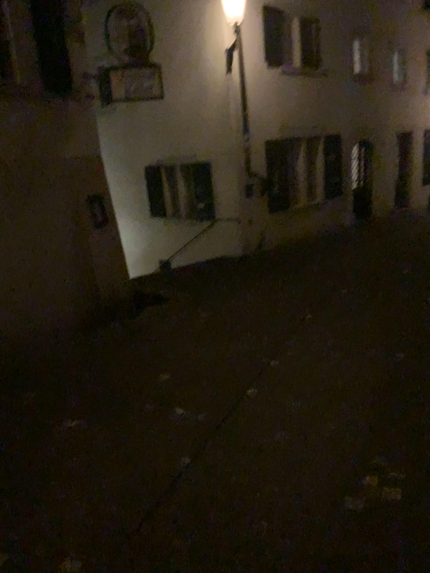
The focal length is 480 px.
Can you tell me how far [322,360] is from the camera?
180 inches

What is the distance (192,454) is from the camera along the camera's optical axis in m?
3.00

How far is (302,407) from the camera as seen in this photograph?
3.58m

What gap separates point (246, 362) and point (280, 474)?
201cm

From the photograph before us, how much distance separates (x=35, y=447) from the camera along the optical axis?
10.2 feet

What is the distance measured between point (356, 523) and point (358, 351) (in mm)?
2622

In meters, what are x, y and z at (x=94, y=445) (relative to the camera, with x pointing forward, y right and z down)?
(3.13, -0.79, 1.08)

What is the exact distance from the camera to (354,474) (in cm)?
264

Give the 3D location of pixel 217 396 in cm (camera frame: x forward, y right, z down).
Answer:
(391, 3, 95)

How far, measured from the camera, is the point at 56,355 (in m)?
4.88

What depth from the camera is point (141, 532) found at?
2287mm

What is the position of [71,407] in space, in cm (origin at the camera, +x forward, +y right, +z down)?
(371, -111, 99)

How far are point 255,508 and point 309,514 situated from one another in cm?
27

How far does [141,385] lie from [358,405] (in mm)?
1808

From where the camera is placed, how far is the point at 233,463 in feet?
9.37

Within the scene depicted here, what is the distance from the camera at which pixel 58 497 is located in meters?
2.57

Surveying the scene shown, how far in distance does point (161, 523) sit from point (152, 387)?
1.79 m
